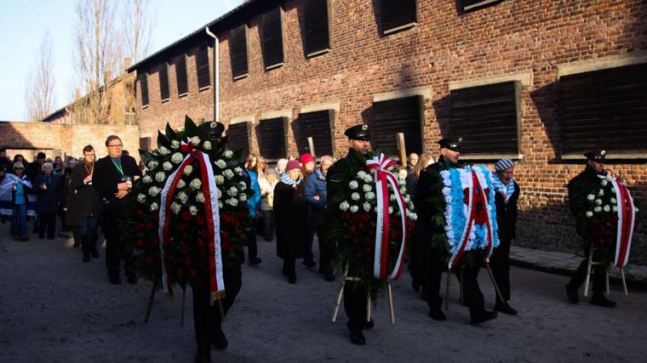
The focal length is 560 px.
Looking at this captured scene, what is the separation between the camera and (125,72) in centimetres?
3428

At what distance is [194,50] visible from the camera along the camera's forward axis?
83.1 feet

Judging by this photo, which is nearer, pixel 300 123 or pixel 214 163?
pixel 214 163

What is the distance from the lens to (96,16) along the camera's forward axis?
34812 millimetres

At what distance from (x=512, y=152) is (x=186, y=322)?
7781 millimetres

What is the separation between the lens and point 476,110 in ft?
39.0

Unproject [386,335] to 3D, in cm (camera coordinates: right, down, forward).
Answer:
(63, 154, 559)

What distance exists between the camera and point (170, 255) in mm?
4605

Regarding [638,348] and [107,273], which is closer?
[638,348]

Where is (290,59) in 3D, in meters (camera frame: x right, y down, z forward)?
(-1.09, -4.06, 18.50)

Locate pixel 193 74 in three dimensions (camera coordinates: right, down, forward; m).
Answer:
(-5.94, -4.91, 25.55)

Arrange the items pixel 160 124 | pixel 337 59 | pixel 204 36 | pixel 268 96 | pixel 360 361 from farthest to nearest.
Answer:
pixel 160 124 > pixel 204 36 > pixel 268 96 > pixel 337 59 > pixel 360 361

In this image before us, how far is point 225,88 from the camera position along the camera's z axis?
2288cm

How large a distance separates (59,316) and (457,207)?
455 centimetres

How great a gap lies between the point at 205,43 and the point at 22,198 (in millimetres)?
12805

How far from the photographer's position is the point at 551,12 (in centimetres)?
1055

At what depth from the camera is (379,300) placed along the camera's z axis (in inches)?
284

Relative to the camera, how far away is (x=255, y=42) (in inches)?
812

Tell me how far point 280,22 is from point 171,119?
11.6 meters

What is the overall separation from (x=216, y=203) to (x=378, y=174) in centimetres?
174

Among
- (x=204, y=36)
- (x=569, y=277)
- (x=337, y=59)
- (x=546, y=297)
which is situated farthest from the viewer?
(x=204, y=36)

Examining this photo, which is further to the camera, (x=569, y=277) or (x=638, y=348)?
(x=569, y=277)

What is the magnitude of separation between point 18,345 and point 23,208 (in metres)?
8.65
